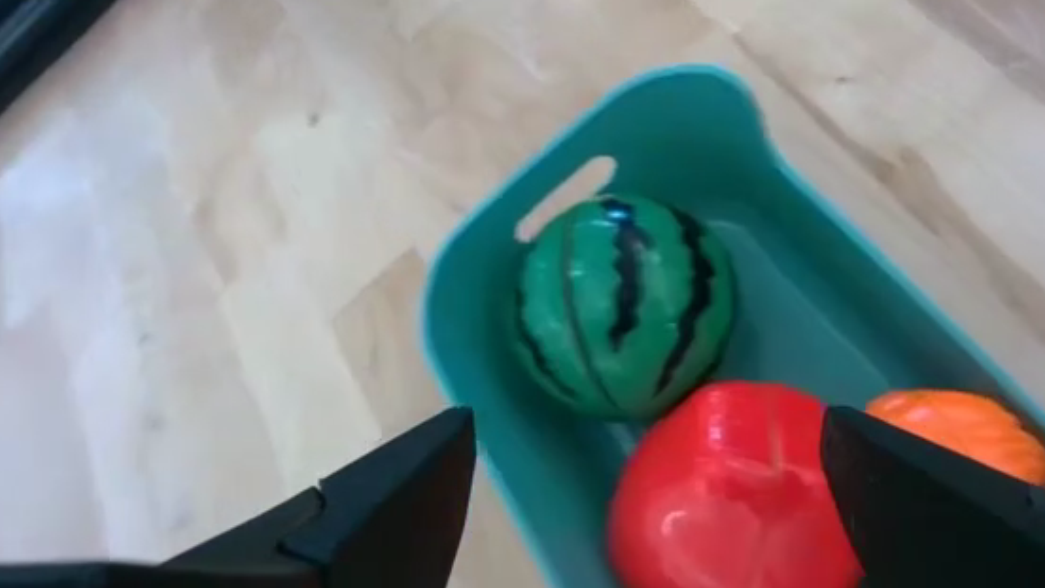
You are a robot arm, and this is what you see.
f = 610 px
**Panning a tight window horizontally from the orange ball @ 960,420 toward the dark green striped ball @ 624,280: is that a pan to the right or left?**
Left.

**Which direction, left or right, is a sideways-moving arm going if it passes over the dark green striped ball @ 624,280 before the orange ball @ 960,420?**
Right.

